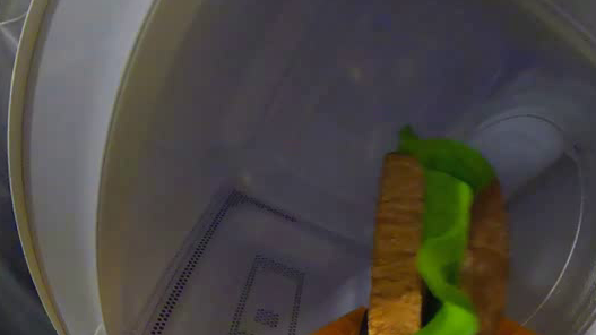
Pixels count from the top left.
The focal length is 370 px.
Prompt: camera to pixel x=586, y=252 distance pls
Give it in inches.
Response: 4.3 in

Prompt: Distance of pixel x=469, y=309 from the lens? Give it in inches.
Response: 3.5 in

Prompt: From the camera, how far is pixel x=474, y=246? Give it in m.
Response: 0.102 m

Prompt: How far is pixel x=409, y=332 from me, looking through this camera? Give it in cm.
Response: 9.4 cm

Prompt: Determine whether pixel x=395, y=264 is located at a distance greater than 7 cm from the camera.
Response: Yes

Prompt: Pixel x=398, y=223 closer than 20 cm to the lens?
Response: Yes

